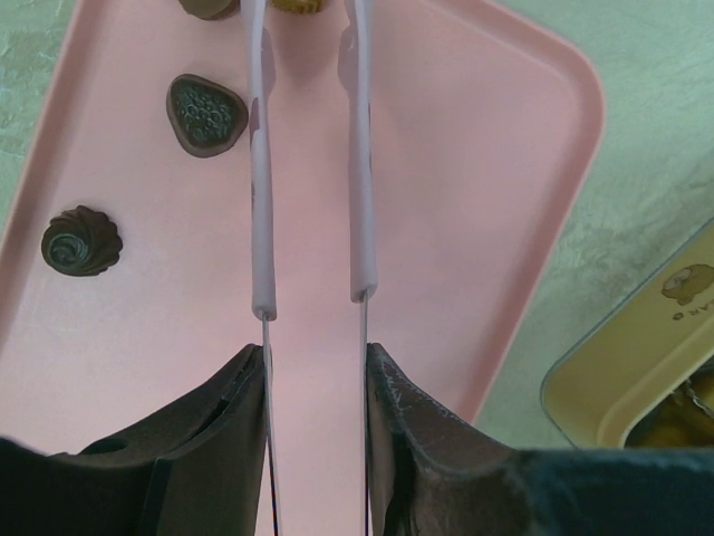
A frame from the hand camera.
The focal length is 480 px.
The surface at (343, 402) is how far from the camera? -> Roughly 0.232 m.
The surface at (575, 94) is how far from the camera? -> I'd say 0.224 m.
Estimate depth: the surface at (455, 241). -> Its depth is about 0.228 m.
